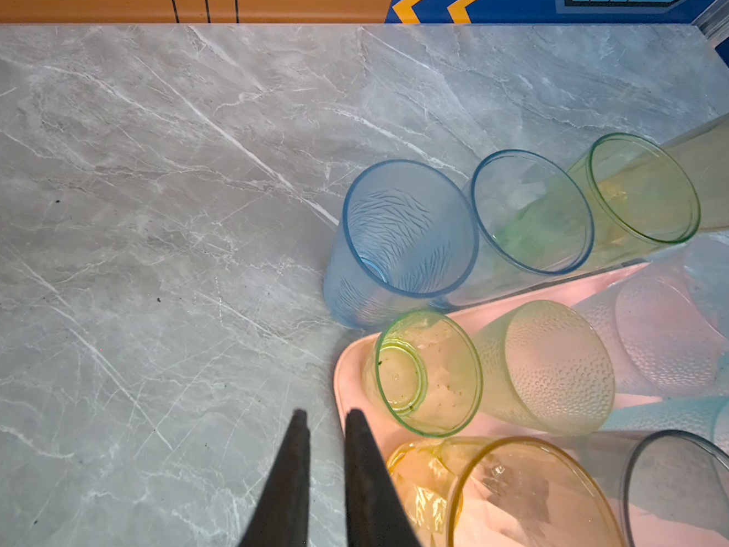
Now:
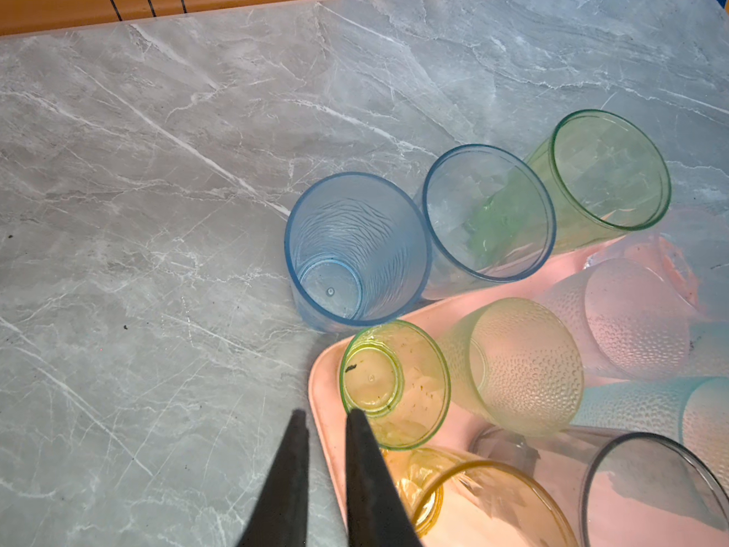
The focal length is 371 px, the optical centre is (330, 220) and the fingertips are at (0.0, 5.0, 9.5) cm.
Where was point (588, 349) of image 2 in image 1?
[619, 360]
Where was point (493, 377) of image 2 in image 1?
[529, 372]
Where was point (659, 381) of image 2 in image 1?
[687, 398]
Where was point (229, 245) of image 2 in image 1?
[264, 234]
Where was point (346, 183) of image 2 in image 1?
[397, 171]
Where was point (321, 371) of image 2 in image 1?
[346, 365]
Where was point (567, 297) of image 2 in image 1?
[597, 309]
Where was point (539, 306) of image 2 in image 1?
[572, 311]
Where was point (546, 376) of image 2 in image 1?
[581, 374]
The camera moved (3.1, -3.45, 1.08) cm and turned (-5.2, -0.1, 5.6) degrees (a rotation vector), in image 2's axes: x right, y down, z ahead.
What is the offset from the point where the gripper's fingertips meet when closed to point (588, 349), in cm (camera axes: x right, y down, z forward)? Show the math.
In image 1: (619, 360)
Lens distortion: small
With the camera's turn undone = (619, 360) rotated by (5.2, 0.1, -5.6) degrees = (623, 295)
Disparity in y = 295 − 349 = -54 px
Pixels from centre = 295 − 220 = 75 px
Depth = (focal length × move down − pixels from centre × move ahead) ÷ disparity = (371 × (-3.45) − 75 × 1.08) ÷ (-54) = (-1279.95 − 81) ÷ (-54) = -1360.95 ÷ (-54) = 25.2 cm
Right of the camera ≈ 17.6 cm
Down from the camera ≈ 8.2 cm
Offset = (right, down, depth) − fingertips = (17.6, 8.2, 25.2) − (0.0, 5.0, 9.5) = (17.6, 3.2, 15.7) cm
Between the fingers? no
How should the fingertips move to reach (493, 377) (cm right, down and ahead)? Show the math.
In image 1: (529, 372)
Lens distortion: small
With the camera's turn undone = (529, 372) rotated by (5.2, 0.1, -5.6) degrees = (536, 315)
Disparity in y = 315 − 377 = -62 px
Pixels from centre = 315 − 220 = 95 px
Depth = (focal length × move down − pixels from centre × move ahead) ÷ disparity = (371 × (-3.45) − 95 × 1.08) ÷ (-62) = (-1279.95 − 102.6) ÷ (-62) = -1382.55 ÷ (-62) = 22.3 cm
Right of the camera ≈ 9.8 cm
Down from the camera ≈ 8.9 cm
Offset = (right, down, depth) − fingertips = (9.8, 8.9, 22.3) − (0.0, 5.0, 9.5) = (9.8, 3.9, 12.8) cm
Between the fingers? no
